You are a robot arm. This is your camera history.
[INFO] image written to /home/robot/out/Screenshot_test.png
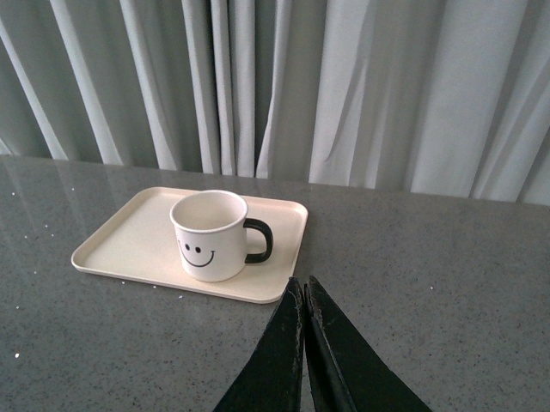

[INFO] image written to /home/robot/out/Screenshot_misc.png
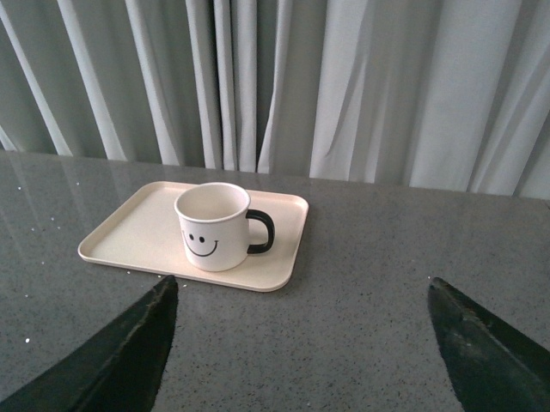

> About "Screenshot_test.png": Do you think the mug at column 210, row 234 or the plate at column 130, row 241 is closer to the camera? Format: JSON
{"answer": "mug"}
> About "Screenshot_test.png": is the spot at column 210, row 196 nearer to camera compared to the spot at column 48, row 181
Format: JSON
{"answer": true}
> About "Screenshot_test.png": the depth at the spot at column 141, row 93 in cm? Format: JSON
{"answer_cm": 65.7}
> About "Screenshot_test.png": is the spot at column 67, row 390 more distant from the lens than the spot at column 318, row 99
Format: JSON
{"answer": false}
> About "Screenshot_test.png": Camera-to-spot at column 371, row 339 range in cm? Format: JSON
{"answer_cm": 36.4}
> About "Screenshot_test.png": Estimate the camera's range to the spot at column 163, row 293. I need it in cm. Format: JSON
{"answer_cm": 42.1}
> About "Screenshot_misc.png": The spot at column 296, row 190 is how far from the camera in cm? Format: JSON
{"answer_cm": 63.6}
